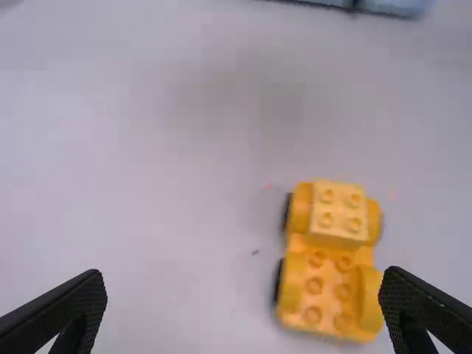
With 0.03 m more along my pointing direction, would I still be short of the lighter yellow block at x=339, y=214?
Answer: yes
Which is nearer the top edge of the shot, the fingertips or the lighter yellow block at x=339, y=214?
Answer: the lighter yellow block at x=339, y=214
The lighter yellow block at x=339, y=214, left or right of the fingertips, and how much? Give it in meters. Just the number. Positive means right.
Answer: +0.055
